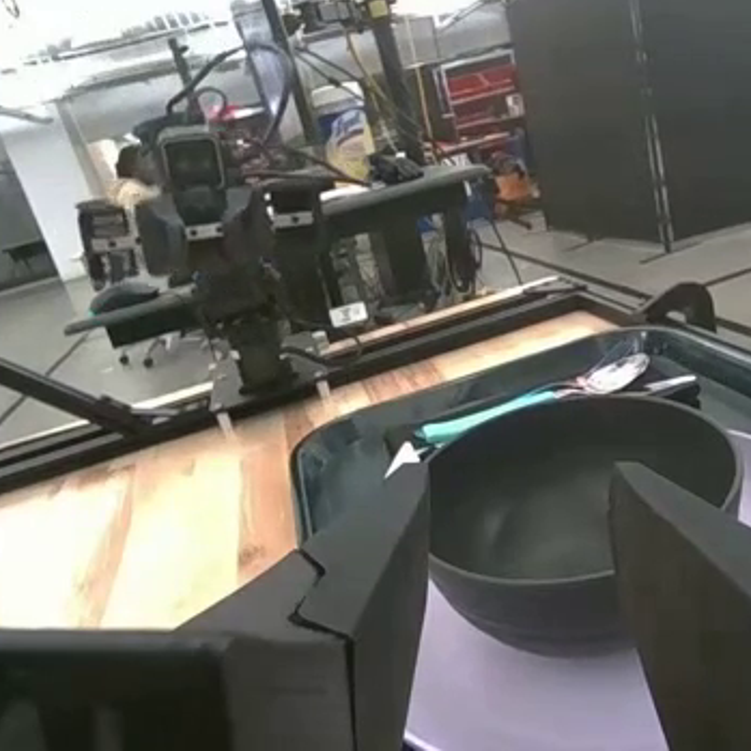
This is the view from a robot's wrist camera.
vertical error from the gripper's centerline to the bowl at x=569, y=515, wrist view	14.5 centimetres down
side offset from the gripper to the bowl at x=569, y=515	5.1 centimetres right
